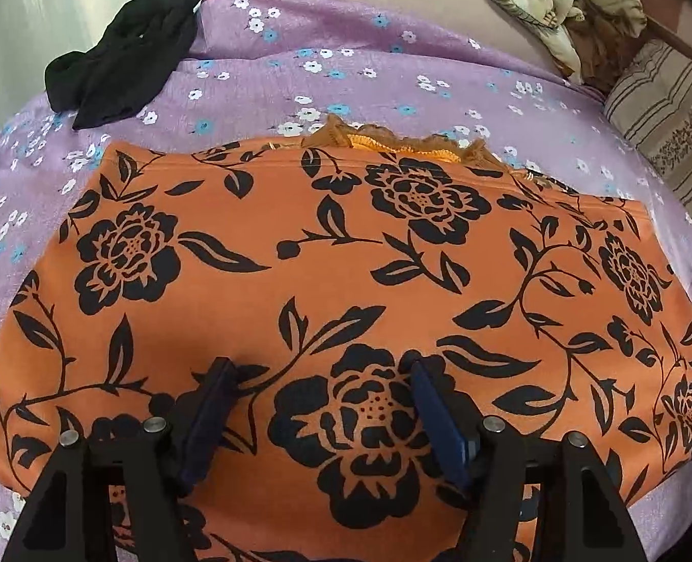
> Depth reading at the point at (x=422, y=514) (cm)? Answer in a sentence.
Looking through the camera, the point at (x=422, y=514) is about 7.8 cm away.
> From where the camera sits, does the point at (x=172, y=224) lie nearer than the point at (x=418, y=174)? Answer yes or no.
yes
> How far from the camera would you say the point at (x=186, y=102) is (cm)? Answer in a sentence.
The point at (x=186, y=102) has a depth from the camera of 28.2 cm.
